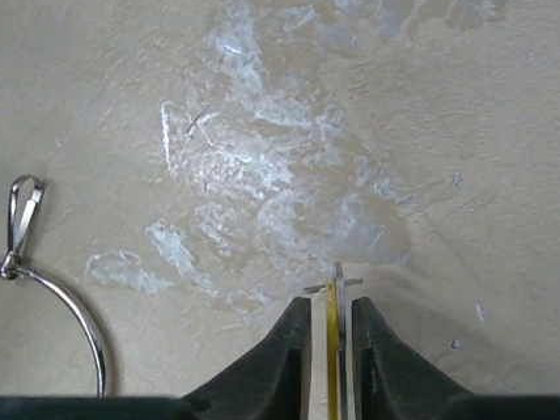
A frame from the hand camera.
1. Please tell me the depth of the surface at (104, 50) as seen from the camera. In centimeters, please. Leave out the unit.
19.3
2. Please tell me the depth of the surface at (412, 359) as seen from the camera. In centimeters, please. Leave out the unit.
9.3
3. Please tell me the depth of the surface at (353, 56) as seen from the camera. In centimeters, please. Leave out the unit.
17.3
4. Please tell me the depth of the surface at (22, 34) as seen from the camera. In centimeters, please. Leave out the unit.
20.0
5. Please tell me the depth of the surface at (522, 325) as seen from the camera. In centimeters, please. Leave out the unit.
15.8
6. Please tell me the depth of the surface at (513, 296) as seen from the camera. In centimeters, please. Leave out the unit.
15.9
